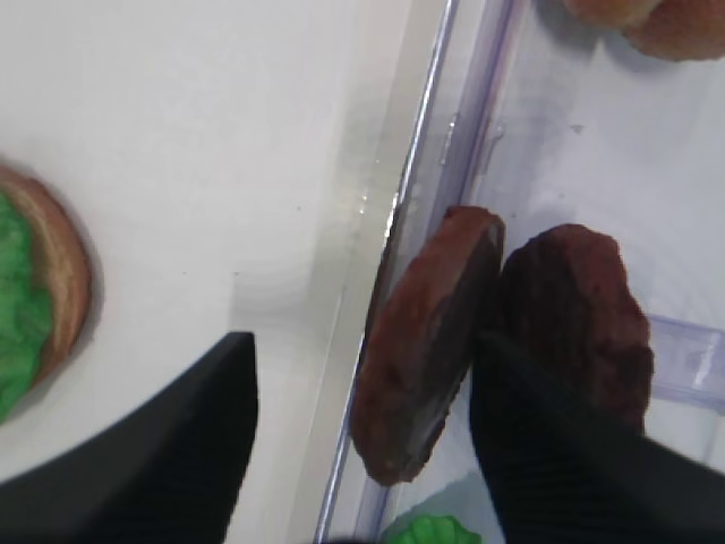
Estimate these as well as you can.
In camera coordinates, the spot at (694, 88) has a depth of 214 mm.
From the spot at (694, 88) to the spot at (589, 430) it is 187 mm.
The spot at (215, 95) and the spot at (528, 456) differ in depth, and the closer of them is the spot at (528, 456).
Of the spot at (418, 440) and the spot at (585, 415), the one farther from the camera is the spot at (418, 440).
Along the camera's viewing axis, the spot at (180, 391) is 91 mm out.
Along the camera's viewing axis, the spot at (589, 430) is 79 mm out.
